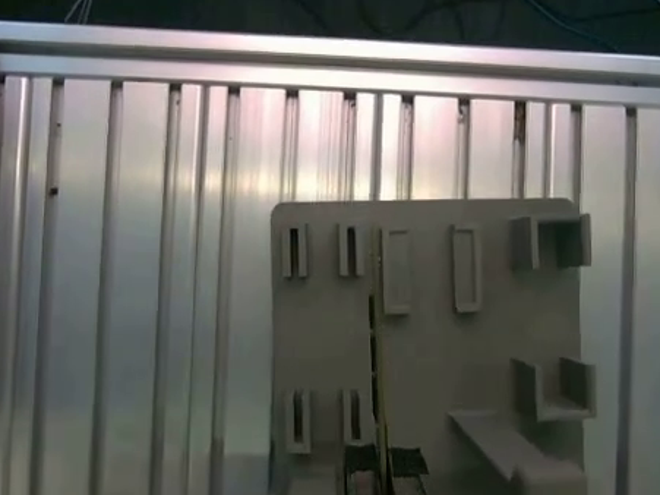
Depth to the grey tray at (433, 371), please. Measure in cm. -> approx. 38 cm
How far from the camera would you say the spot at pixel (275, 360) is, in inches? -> approx. 15 in
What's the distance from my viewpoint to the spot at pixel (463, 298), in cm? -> approx. 38 cm
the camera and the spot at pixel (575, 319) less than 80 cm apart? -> yes
